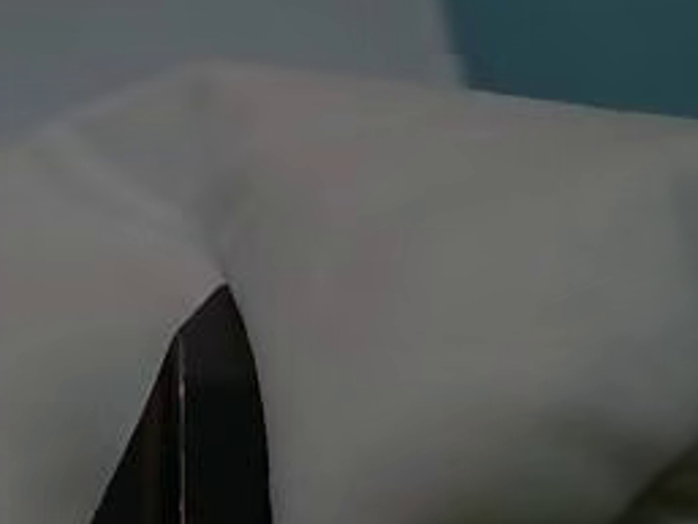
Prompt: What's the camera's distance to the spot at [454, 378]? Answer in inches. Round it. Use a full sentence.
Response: In camera coordinates, the spot at [454, 378] has a depth of 3 inches.

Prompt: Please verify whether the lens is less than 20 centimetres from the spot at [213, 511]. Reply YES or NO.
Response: YES

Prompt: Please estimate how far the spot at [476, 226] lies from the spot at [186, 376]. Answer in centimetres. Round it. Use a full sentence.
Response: The Euclidean distance from the spot at [476, 226] to the spot at [186, 376] measures 2 centimetres.

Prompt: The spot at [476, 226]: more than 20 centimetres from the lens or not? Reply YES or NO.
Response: NO

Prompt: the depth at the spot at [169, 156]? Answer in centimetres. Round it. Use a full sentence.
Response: The distance between the lens and the spot at [169, 156] is 12 centimetres.

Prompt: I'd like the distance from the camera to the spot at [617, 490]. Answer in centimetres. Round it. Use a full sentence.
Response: In this image, the depth of the spot at [617, 490] is roughly 8 centimetres.

